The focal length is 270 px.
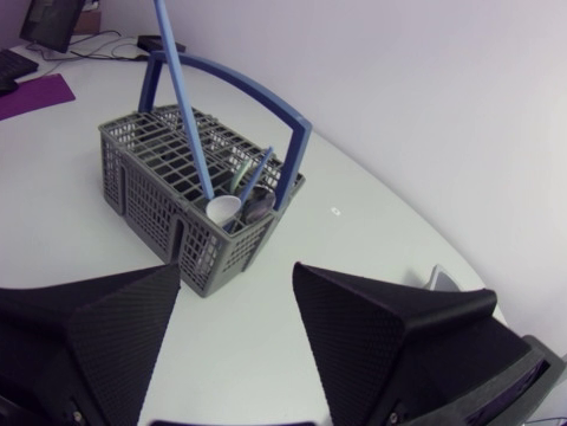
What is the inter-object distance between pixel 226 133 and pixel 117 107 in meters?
0.372

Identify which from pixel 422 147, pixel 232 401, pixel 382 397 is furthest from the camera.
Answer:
pixel 422 147

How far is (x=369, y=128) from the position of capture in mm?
682

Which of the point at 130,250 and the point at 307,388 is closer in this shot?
the point at 307,388

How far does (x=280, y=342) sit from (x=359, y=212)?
341 mm

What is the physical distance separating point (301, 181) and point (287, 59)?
597 millimetres

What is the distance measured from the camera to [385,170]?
701 millimetres

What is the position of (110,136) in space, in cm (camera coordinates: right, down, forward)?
(-18.7, -8.3, 24.0)

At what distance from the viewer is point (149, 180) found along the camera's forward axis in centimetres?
23.8

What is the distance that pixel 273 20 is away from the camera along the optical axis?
0.692m

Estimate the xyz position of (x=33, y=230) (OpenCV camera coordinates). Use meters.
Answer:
(-0.316, 0.028, 0.233)

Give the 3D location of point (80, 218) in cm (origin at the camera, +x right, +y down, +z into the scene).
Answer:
(-26.6, 1.1, 28.3)

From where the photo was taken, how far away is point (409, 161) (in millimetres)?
650

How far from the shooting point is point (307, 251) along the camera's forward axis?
410 mm

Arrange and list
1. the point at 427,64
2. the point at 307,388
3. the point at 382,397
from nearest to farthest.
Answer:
the point at 382,397 → the point at 307,388 → the point at 427,64

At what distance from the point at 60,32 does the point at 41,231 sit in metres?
0.774

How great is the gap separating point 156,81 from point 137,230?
189 millimetres

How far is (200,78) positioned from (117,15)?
1212mm

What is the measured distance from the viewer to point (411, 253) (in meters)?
0.523

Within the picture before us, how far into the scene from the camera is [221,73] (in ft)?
0.723

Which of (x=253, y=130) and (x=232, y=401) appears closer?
(x=232, y=401)

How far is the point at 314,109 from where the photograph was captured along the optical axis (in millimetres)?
752

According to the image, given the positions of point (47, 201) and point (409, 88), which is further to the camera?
point (409, 88)
